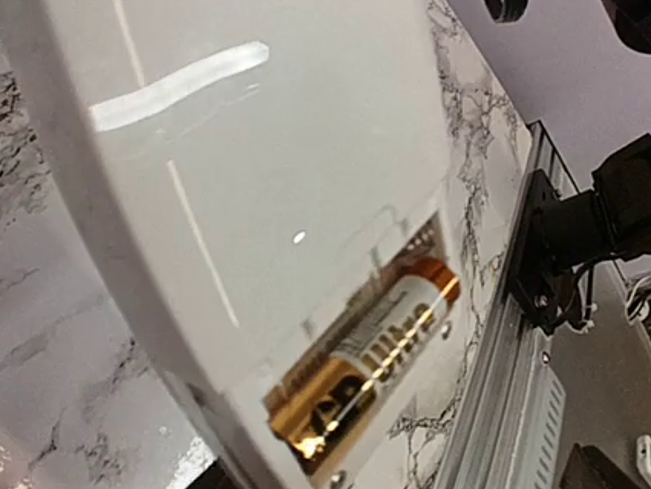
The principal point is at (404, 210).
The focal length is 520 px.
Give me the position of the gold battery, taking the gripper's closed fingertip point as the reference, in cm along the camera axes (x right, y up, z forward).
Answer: -0.7, 3.2, -2.3
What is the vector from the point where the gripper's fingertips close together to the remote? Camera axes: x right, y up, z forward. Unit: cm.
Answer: -1.8, 6.1, -5.0
